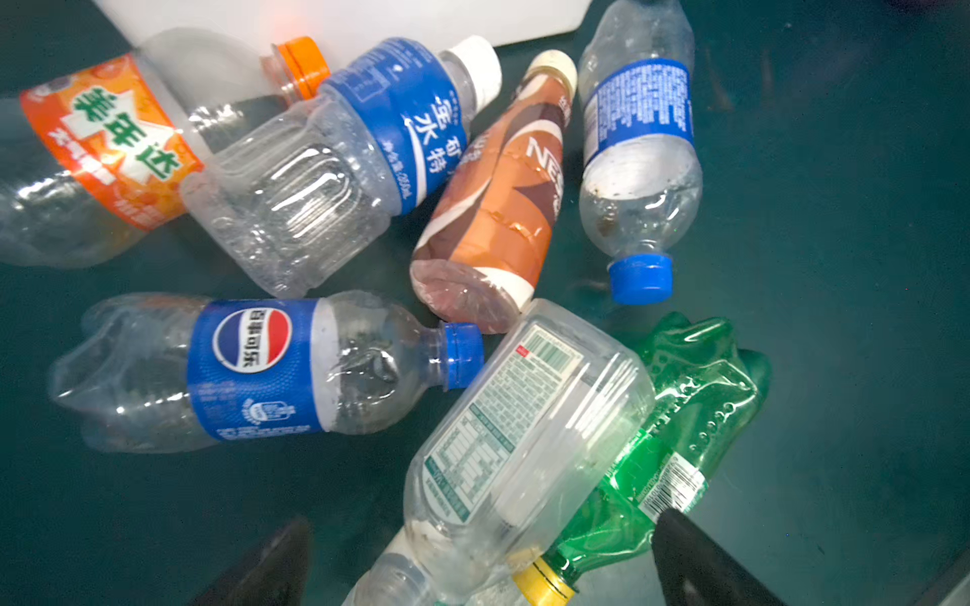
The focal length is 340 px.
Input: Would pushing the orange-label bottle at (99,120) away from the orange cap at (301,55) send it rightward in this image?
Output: No
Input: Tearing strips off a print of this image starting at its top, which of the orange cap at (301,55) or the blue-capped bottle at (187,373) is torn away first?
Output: The orange cap
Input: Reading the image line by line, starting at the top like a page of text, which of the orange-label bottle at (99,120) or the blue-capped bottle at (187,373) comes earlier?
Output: The orange-label bottle
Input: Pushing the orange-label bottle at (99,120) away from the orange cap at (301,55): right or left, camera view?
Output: Left
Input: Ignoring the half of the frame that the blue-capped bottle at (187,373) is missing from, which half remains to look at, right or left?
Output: Left
